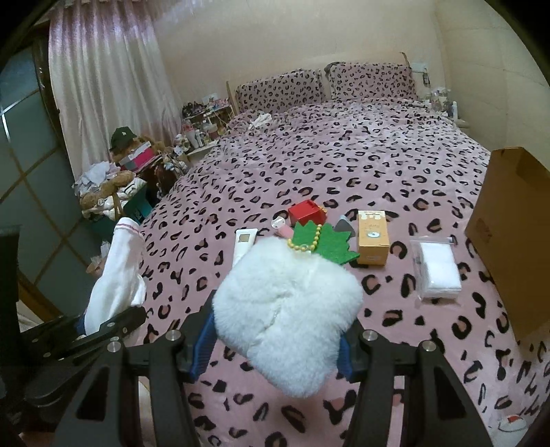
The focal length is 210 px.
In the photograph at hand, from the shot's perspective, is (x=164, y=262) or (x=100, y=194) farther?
(x=100, y=194)

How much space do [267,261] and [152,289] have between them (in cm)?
42.1

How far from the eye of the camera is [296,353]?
0.074m

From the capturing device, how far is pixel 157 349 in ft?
0.208

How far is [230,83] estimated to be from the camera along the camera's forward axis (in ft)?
5.006

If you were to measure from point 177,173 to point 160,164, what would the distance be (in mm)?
210

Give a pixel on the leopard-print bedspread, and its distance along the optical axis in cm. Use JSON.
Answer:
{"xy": [344, 165], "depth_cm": 53.7}

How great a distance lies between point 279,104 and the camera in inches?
58.35

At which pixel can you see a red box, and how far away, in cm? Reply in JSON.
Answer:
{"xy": [307, 213], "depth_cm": 37.3}

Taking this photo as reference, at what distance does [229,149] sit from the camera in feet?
3.328

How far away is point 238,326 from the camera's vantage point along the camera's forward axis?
85 mm

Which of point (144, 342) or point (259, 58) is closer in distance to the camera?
point (144, 342)

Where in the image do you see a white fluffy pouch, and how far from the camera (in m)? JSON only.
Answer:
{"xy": [289, 303], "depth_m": 0.082}

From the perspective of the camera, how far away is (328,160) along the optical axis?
22.65 inches

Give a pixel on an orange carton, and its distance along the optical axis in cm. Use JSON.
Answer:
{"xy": [373, 237], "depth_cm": 27.7}

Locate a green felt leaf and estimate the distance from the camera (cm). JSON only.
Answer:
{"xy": [330, 241], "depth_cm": 10.4}

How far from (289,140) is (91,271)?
4.198 ft

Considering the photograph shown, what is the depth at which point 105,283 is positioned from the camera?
0.428 feet

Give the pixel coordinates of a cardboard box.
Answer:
(512, 241)

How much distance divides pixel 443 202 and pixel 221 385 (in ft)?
1.675

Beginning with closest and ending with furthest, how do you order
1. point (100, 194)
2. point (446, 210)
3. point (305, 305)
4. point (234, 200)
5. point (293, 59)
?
1. point (305, 305)
2. point (446, 210)
3. point (234, 200)
4. point (100, 194)
5. point (293, 59)

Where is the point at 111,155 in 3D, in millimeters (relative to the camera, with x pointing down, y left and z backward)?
(-596, 1166, -1133)

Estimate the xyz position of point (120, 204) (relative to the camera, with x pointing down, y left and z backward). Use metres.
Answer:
(-0.180, 0.822, -0.931)
